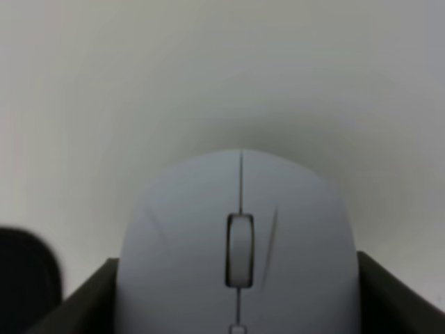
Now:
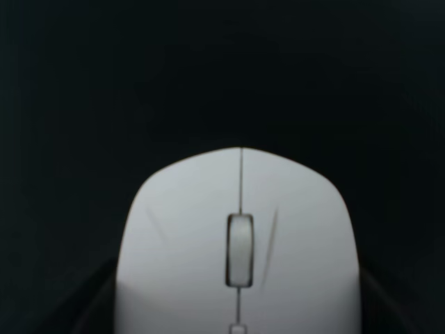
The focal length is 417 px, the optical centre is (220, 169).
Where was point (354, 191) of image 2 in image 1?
out of view
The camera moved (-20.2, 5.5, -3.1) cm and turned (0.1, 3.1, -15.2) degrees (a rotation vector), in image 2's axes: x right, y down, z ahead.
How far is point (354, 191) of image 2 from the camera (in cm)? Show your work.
In image 1: out of view, so can't triangulate
Estimated depth: about 18.2 cm
